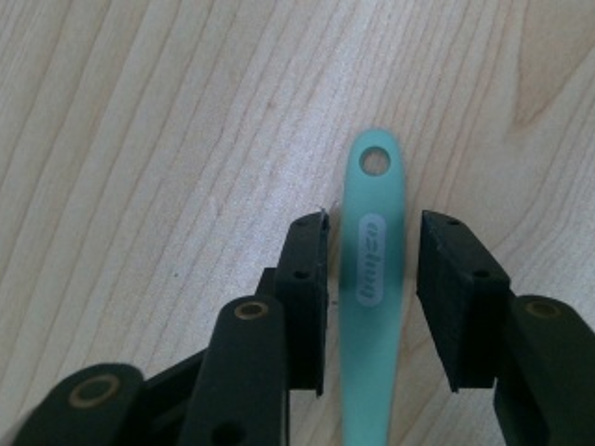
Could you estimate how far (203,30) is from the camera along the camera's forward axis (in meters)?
0.118

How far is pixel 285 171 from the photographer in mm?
118

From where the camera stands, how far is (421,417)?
11.6 cm

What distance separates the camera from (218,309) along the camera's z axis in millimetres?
124

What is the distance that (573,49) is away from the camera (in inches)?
4.02

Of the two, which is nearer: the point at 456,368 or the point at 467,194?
the point at 456,368

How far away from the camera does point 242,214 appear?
0.396 ft

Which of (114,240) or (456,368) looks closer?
(456,368)

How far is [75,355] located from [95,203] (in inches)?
1.93

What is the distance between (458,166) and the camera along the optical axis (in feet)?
0.359

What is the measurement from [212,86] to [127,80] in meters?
0.026

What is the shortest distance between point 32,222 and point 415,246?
116 mm

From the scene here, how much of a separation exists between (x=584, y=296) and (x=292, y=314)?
8.8 cm

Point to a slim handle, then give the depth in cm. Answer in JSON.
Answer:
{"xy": [370, 279], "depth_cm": 10.8}

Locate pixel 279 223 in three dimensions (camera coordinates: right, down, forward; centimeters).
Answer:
(-0.5, 0.0, 11.9)

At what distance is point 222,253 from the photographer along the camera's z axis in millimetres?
123

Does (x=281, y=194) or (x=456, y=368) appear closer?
(x=456, y=368)

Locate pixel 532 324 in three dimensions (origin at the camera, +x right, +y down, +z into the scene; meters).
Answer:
(0.038, 0.017, 0.062)
